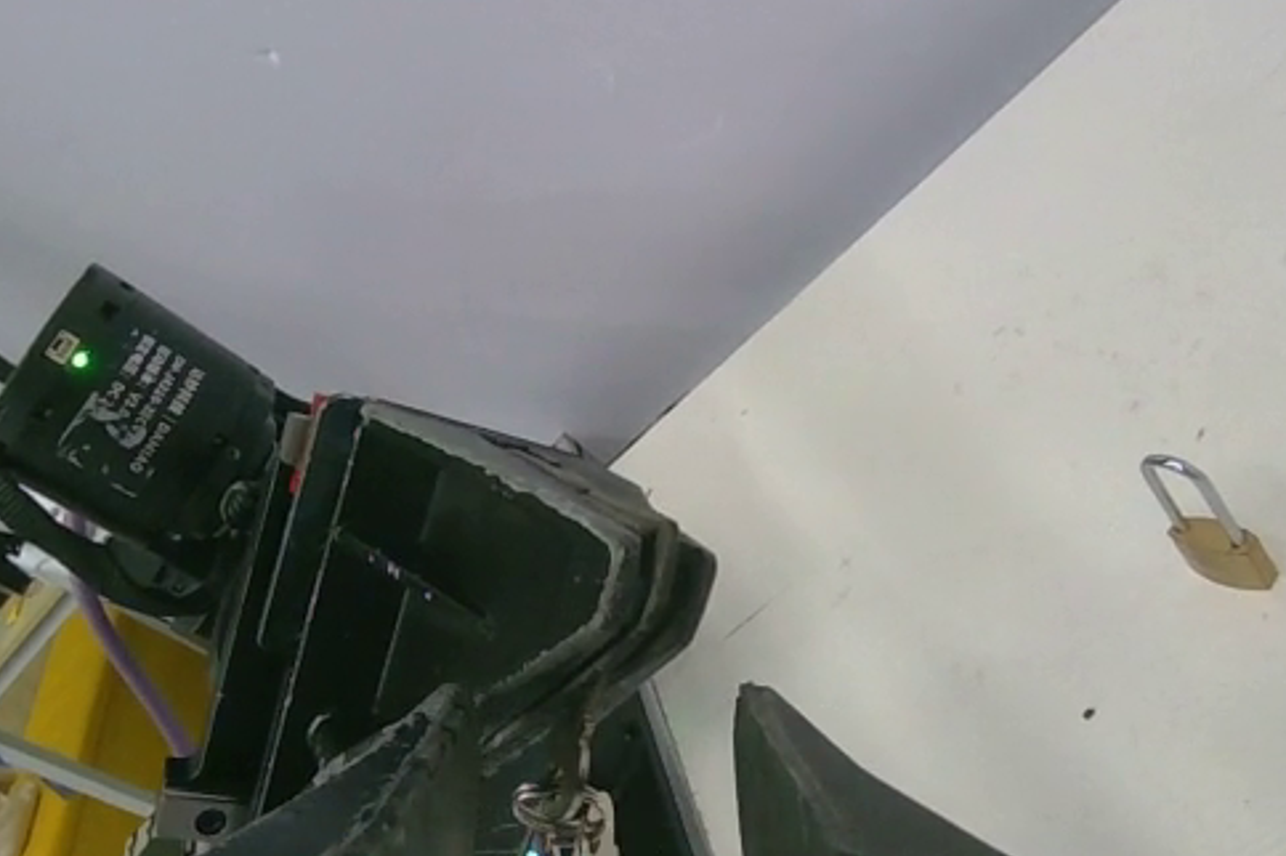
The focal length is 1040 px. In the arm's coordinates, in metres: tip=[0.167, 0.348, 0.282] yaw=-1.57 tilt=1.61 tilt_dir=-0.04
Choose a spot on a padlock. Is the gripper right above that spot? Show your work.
Padlock: pixel (1218, 548)
Going straight down, the gripper lands at: (607, 706)
Offset right in the picture ≈ 0.068 m
Offset up in the picture ≈ 0.164 m
Picture right, in the arm's axes = (cos(yaw), sin(yaw)) = (cos(-1.57), sin(-1.57)) = (0.001, -1.000)
Picture up, in the arm's axes = (-sin(yaw), cos(yaw)) = (1.000, 0.001)
Move = offset right × picture right + offset up × picture up = 0.068 × (0.001, -1.000) + 0.164 × (1.000, 0.001) = (0.164, -0.068) m
Target = tip + move = (0.167, 0.348) + (0.164, -0.068) = (0.331, 0.280) m
Length of the move = √(0.164² + (-0.068)²) = 0.178 m
Lined up (within 0.02 m)? 0.178 ≥ 0.02, so no
